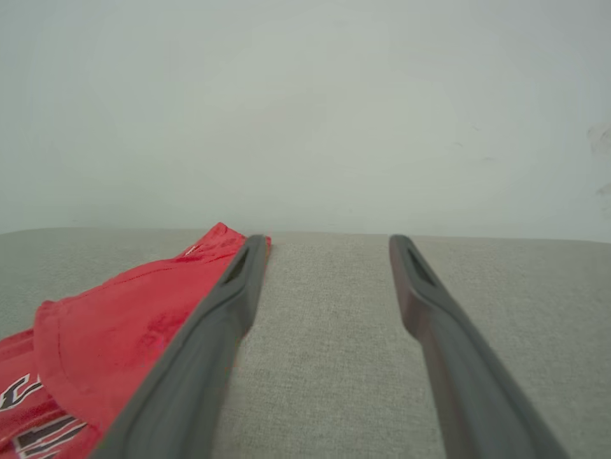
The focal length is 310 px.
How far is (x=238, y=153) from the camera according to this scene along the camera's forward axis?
605 mm

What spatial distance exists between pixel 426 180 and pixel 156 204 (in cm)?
56.8

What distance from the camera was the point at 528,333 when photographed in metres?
0.247

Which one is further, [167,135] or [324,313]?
[167,135]

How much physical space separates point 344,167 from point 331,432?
0.448 meters

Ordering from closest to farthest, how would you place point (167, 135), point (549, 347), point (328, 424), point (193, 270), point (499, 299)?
point (328, 424) < point (549, 347) < point (499, 299) < point (193, 270) < point (167, 135)

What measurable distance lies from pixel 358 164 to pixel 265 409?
440 millimetres

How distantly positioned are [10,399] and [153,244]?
262mm

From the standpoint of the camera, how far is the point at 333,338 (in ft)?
0.851

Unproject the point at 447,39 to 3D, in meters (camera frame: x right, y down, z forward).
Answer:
(0.212, -0.285, 0.445)

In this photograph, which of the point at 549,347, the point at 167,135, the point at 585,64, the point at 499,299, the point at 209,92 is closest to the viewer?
the point at 549,347

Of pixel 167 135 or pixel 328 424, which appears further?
pixel 167 135

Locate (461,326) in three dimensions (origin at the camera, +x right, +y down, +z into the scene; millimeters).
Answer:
(36, 22, 69)

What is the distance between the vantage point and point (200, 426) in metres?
0.062

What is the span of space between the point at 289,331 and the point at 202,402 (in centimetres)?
21.5

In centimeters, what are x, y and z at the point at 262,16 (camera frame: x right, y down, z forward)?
(-6.9, -34.1, 49.2)

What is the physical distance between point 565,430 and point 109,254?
0.518m

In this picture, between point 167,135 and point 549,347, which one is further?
point 167,135

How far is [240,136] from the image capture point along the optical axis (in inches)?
23.19

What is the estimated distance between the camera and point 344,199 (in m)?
0.595

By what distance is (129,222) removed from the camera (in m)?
0.748

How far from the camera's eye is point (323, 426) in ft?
0.652

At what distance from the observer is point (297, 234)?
463 mm
